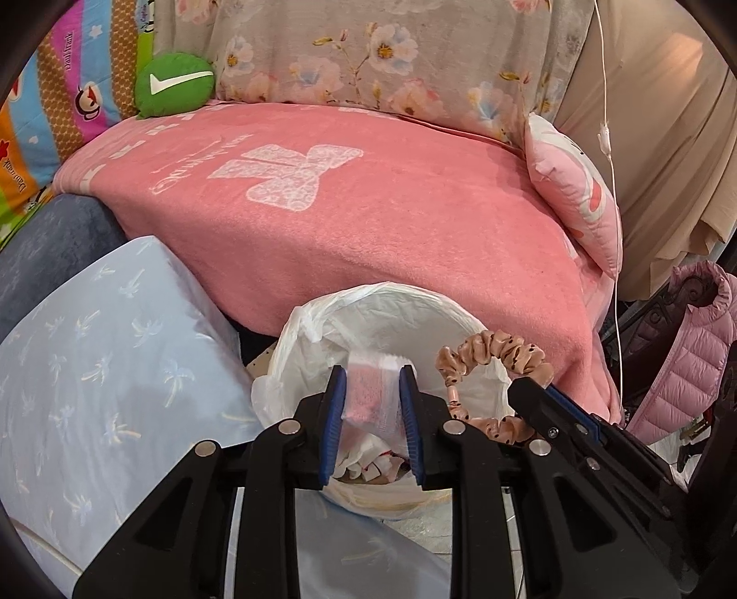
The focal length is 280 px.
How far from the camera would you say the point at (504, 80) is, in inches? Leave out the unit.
23
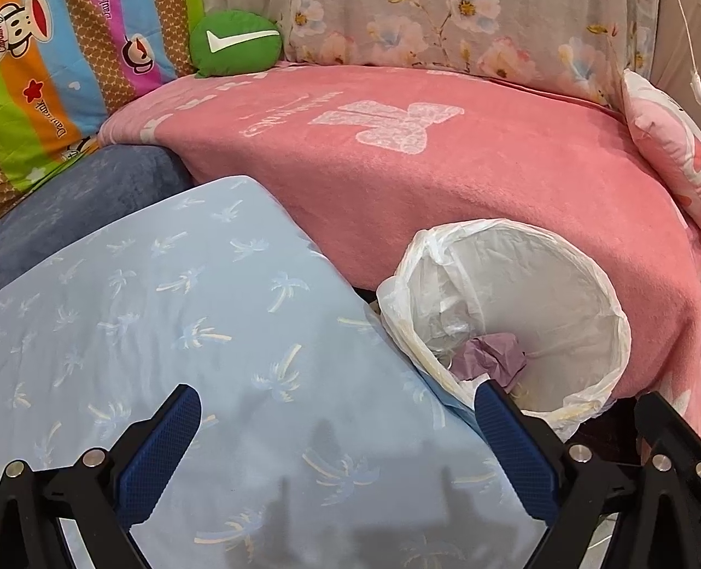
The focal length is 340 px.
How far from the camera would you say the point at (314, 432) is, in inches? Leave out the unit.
9
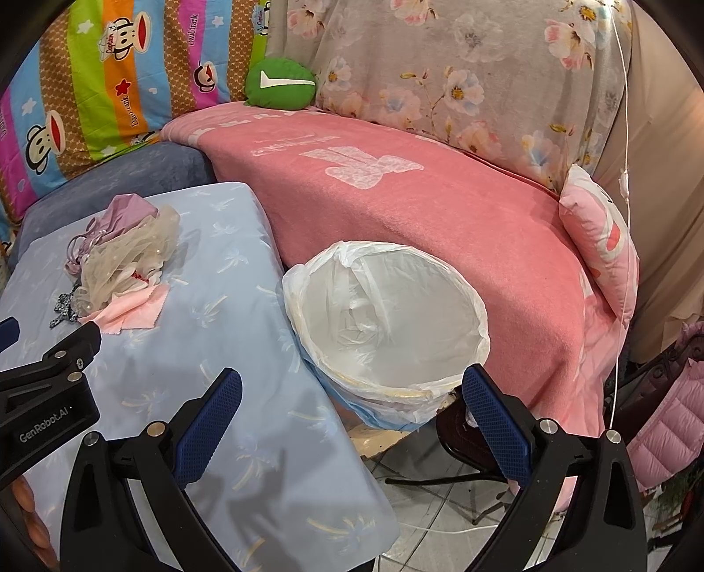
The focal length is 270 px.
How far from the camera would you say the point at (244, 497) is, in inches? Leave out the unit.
6
